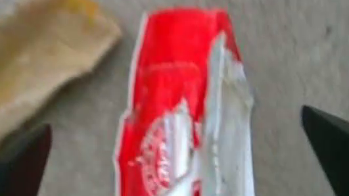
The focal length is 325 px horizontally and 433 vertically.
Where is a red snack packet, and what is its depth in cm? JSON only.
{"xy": [171, 165], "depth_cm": 17.7}
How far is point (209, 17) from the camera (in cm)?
20.3
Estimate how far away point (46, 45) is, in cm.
22.5
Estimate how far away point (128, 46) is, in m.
0.255
